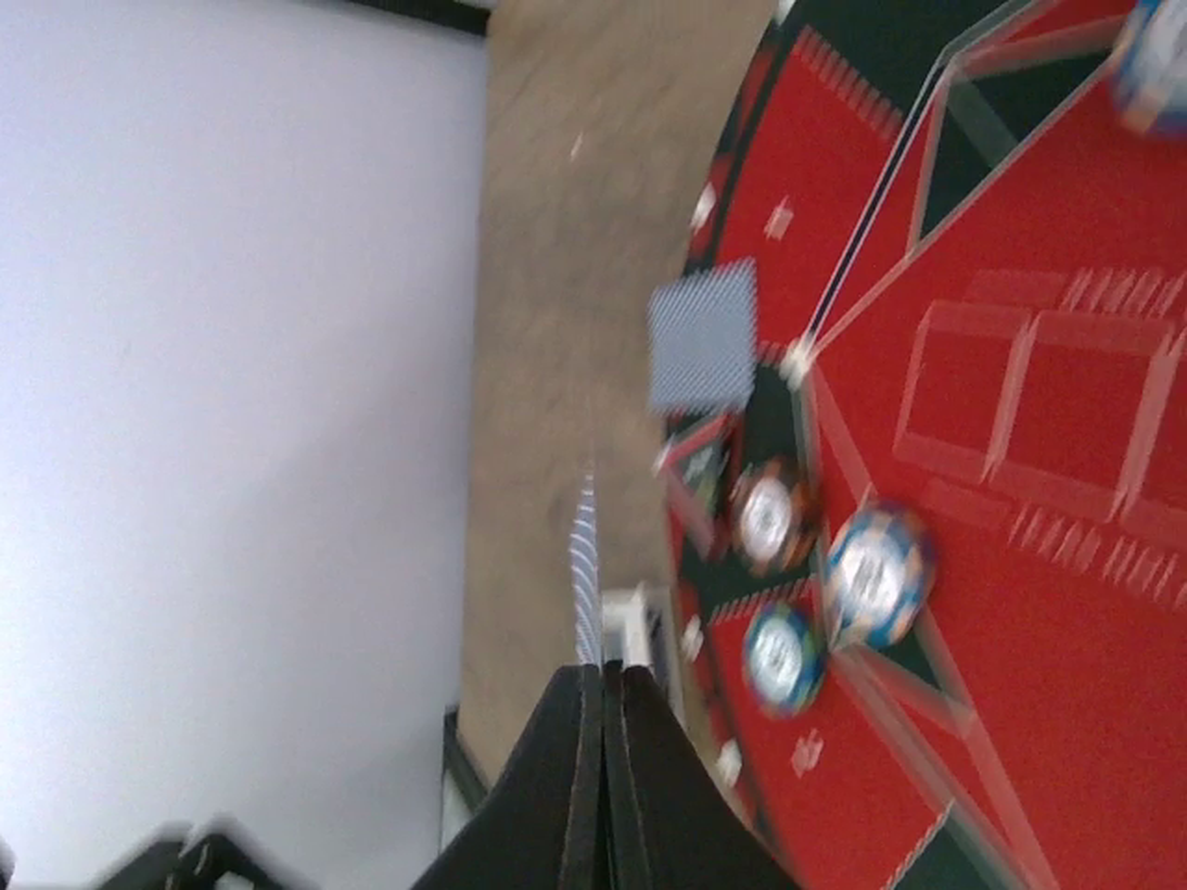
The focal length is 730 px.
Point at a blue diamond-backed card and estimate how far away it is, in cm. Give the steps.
Location: (701, 314)
Edge pixels: (702, 273), (702, 410)
Span in pixels = 410 - 273 = 137 px
Actual span ≈ 6.7 cm
Depth = focal length · actual span / span in pixels = 730 · 6.7 / 137 = 35.7 cm
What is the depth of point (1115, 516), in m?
0.188
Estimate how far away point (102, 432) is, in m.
0.627
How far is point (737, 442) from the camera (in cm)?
33.0
